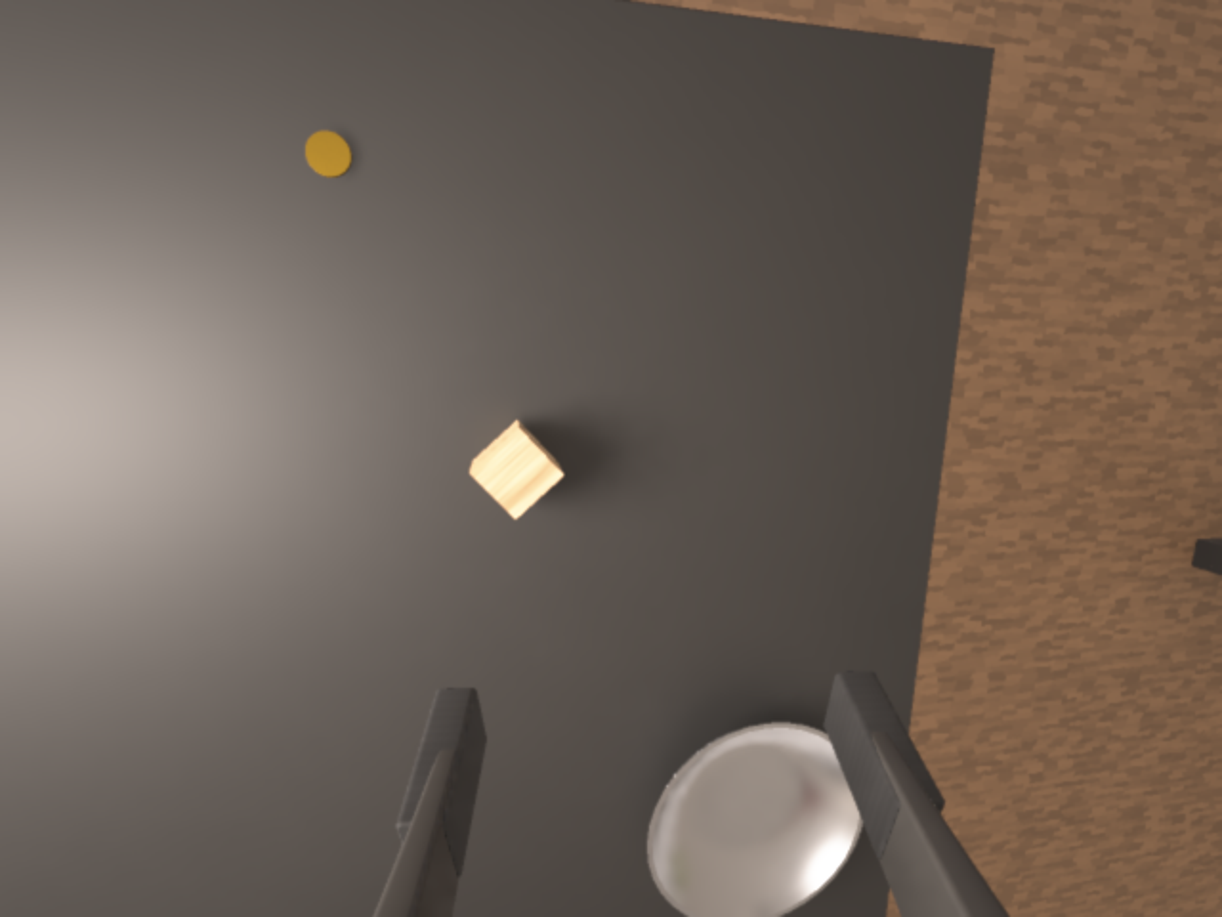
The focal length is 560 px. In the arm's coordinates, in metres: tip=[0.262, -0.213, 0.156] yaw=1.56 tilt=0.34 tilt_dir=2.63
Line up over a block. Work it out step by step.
Block: at (516, 469)
Where the gripper would land: (576, 518)
Gap right in the picture ~ -0.028 m
Gap up in the picture ~ 0.035 m
Picture right, in the arm's axes = (cos(yaw), sin(yaw)) = (cos(1.56), sin(1.56)) = (0.011, 1.000)
Picture up, in the arm's axes = (-sin(yaw), cos(yaw)) = (-1.000, 0.011)
Move = gap right * picture right + gap up * picture up = -0.028 * (0.011, 1.000) + 0.035 * (-1.000, 0.011) = (-0.035, -0.028) m
Goal = tip + move = (0.262, -0.213) + (-0.035, -0.028) = (0.227, -0.241) m
Distance to move = sqrt((-0.035)**2 + (-0.028)**2) = 0.045 m
Lined up before the move (within 0.02 m)? 0.045 >= 0.02, so no
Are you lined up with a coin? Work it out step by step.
Coin: at (329, 153)
Where the gripper would land: (576, 518)
Gap right in the picture ~ -0.099 m
Gap up in the picture ~ 0.174 m
Picture right, in the arm's axes = (cos(yaw), sin(yaw)) = (cos(1.56), sin(1.56)) = (0.011, 1.000)
Picture up, in the arm's axes = (-sin(yaw), cos(yaw)) = (-1.000, 0.011)
Move = gap right * picture right + gap up * picture up = -0.099 * (0.011, 1.000) + 0.174 * (-1.000, 0.011) = (-0.175, -0.097) m
Goal = tip + move = (0.262, -0.213) + (-0.175, -0.097) = (0.087, -0.310) m
Distance to move = sqrt((-0.175)**2 + (-0.097)**2) = 0.200 m
Lined up (within 0.02 m)? 0.200 >= 0.02, so no
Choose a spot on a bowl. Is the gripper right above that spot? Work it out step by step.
Bowl: at (753, 824)
Where the gripper would land: (576, 518)
Gap right in the picture ~ 0.100 m
Gap up in the picture ~ -0.205 m
Picture right, in the arm's axes = (cos(yaw), sin(yaw)) = (cos(1.56), sin(1.56)) = (0.011, 1.000)
Picture up, in the arm's axes = (-sin(yaw), cos(yaw)) = (-1.000, 0.011)
Move = gap right * picture right + gap up * picture up = 0.100 * (0.011, 1.000) + (-0.205) * (-1.000, 0.011) = (0.206, 0.098) m
Goal = tip + move = (0.262, -0.213) + (0.206, 0.098) = (0.468, -0.115) m
Distance to move = sqrt(0.206**2 + 0.098**2) = 0.228 m
Lined up (within 0.02 m)? 0.228 >= 0.02, so no
